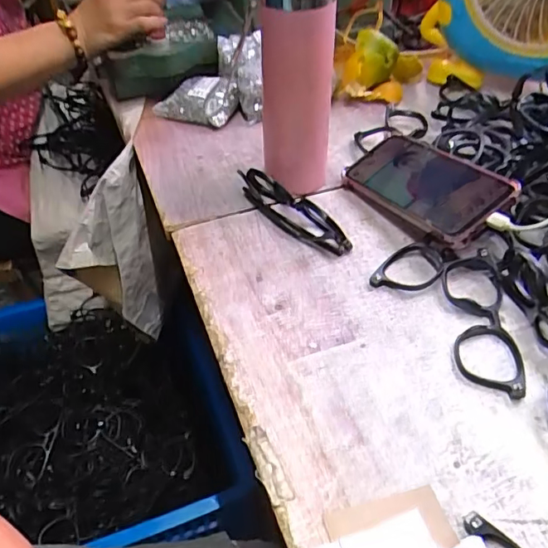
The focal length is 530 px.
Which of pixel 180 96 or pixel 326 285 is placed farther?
pixel 180 96

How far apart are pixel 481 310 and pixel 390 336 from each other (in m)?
0.08

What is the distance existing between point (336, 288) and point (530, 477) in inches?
8.04

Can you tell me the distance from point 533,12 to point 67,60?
572 millimetres

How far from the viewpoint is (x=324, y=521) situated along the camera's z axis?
319 millimetres

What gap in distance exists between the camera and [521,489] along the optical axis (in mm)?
332

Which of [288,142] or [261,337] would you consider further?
[288,142]

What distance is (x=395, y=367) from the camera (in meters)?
0.40

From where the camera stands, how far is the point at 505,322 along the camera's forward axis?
1.406ft

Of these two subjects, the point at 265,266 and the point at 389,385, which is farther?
the point at 265,266

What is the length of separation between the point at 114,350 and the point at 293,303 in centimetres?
48.6

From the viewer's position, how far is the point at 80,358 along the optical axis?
842 millimetres

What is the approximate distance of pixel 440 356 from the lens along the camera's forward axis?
405 millimetres

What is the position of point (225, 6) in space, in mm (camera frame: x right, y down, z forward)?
(-68, -377, 764)

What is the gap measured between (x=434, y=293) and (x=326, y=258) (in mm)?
100

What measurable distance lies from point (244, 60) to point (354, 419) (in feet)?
1.59

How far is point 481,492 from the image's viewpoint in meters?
0.33

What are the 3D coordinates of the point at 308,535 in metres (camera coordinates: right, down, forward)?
(0.021, 0.159, 0.314)

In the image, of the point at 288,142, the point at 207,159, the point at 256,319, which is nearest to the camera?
the point at 256,319

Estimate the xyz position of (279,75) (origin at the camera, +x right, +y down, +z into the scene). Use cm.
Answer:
(0.5, -17.3, 47.0)

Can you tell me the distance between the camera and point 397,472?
0.34 m

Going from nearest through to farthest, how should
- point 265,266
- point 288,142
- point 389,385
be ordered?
point 389,385 → point 265,266 → point 288,142

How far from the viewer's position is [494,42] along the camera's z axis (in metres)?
0.69
